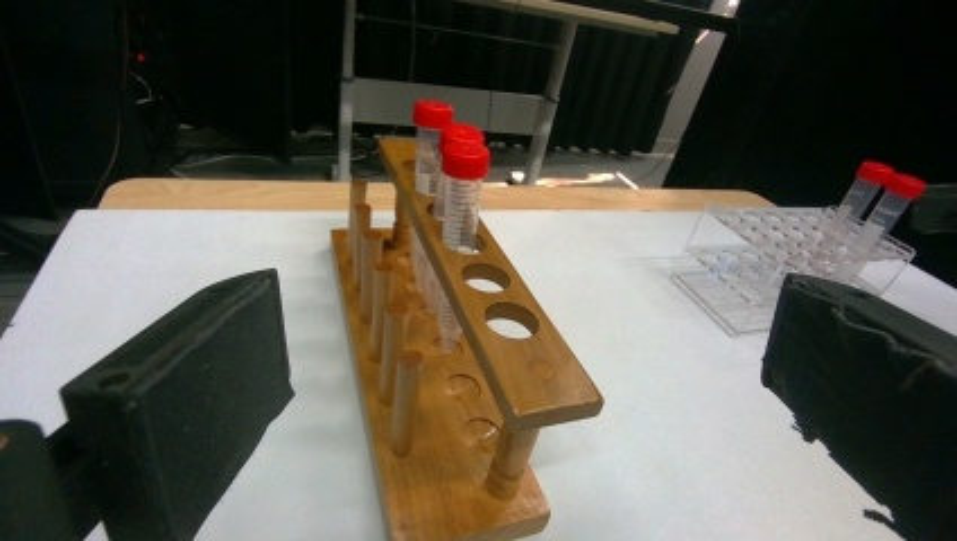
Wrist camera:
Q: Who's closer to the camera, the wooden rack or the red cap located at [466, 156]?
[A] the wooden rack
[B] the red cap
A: B
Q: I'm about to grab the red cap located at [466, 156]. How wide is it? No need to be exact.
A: 0.02 m
